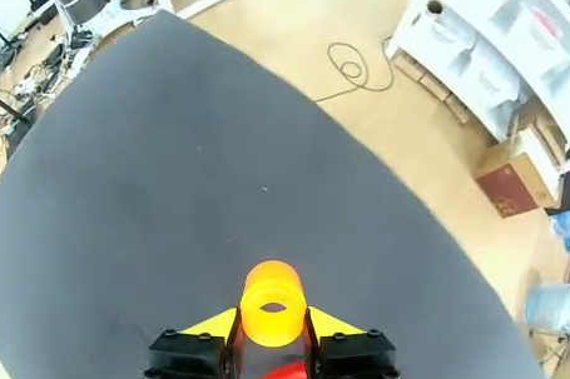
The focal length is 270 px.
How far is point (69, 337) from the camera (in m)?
0.24
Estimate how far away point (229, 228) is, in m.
0.28
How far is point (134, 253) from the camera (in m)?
0.27
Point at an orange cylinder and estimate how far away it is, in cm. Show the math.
Position in the image: (267, 318)
Edge pixels: (242, 297), (305, 310)
Apparent size = √((305 − 242)² + (310 − 297)²) = 64 px
Physical size ≈ 3.1 cm
Depth = focal length × physical size ÷ apparent size = 270 × 3.1 ÷ 64 = 13.1 cm
